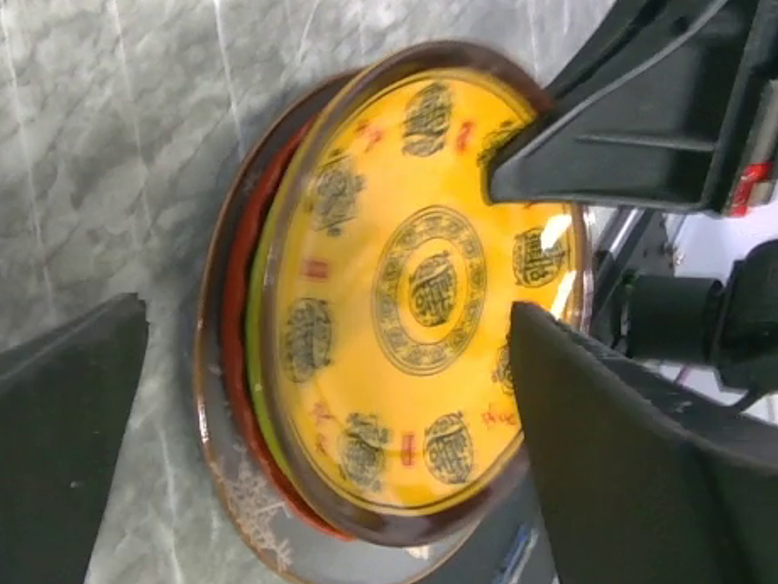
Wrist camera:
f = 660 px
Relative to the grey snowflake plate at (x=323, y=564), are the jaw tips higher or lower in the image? higher
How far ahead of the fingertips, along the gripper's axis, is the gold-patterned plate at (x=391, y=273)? 3.8 centimetres
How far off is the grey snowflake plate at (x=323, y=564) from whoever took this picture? 23.8 centimetres
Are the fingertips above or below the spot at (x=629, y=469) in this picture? above
